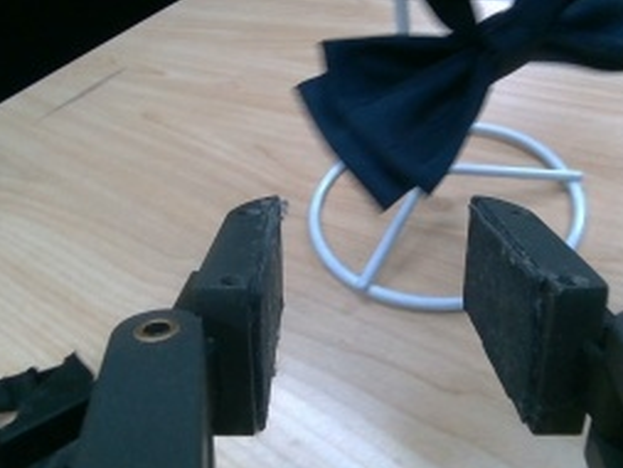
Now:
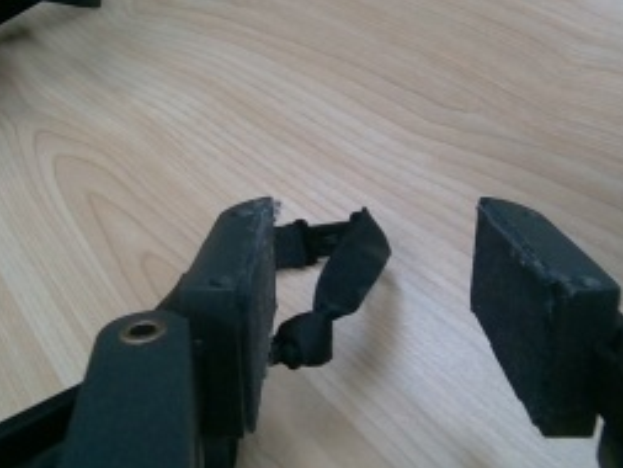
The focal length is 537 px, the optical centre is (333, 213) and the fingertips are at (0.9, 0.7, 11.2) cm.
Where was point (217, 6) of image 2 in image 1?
[13, 182]
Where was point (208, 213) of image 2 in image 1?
out of view
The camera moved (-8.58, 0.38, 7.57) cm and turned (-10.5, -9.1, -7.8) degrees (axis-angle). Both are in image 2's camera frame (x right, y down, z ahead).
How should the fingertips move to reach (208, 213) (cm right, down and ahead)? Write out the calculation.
In image 1: out of view, so can't triangulate
Estimated depth ≈ 20.9 cm
Right of the camera = (x − centre x) × depth ÷ focal length = (208 − 333) × 20.9 ÷ 537 = -4.9 cm
Down from the camera = (y − centre y) × depth ÷ focal length = (213 − 213) × 20.9 ÷ 537 = 0.0 cm
Offset = (right, down, depth) − fingertips = (-4.9, 0.0, 20.9) − (0.9, 0.7, 11.2) = (-5.8, -0.7, 9.7) cm
Would the fingertips close on that exact spot? no
